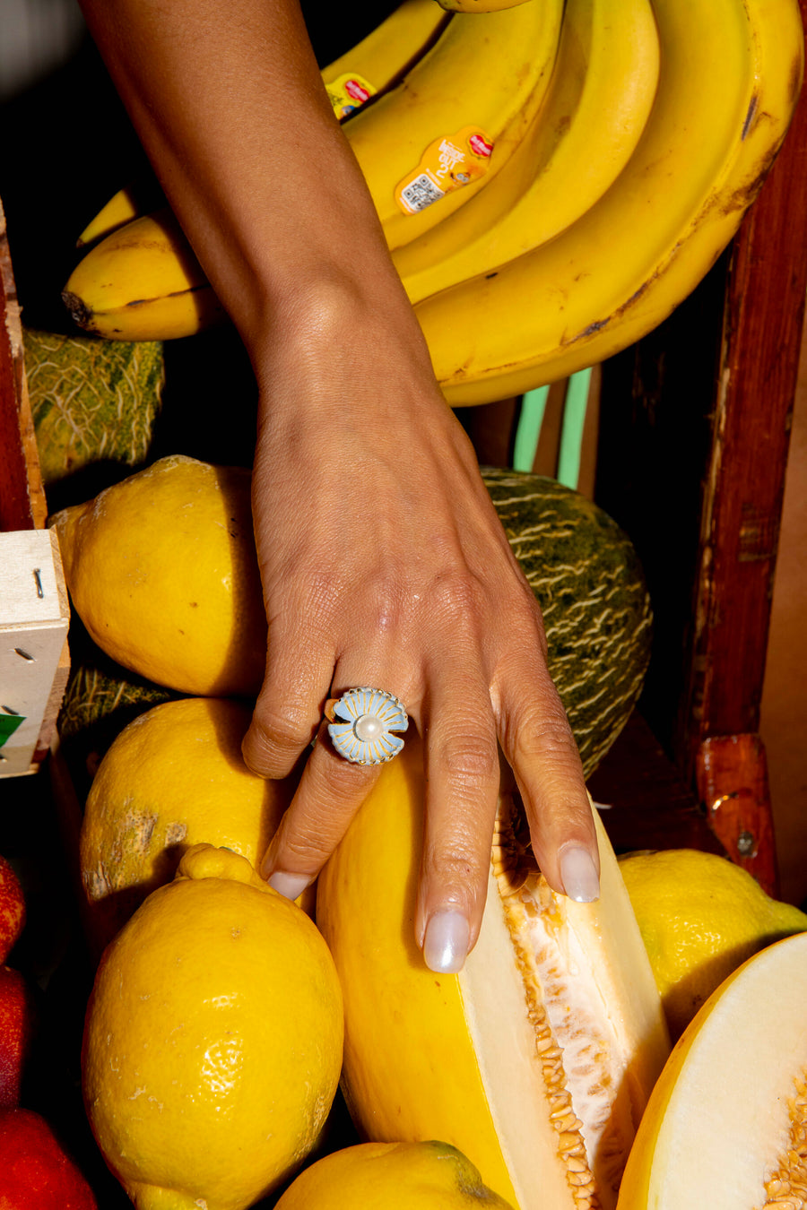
The real-world distance between the yellow lemon seen at (170,806) and the pearl ring seen at (367,725) is approximately 6.9 centimeters.
The direct distance between the surface at (350,618) and the yellow banana seen at (142,284) works out to 17.0 centimeters.
Along the viewing axis, the yellow banana seen at (142,284) lies beyond the pearl ring seen at (367,725) by 11.9 centimeters.
The front-to-back separation from the surface at (250,979) back to the yellow lemon seen at (170,806) is 5.6 centimeters.
As the crow flies, the surface at (250,979) to the surface at (561,24) is 37.2 centimeters.
The z-distance from the camera to the surface at (350,618) is 38.5 centimeters.
The camera sees the surface at (37,939) at a depth of 46.8 centimeters.
The camera is separated from the surface at (561,24) by 53.2 centimeters.
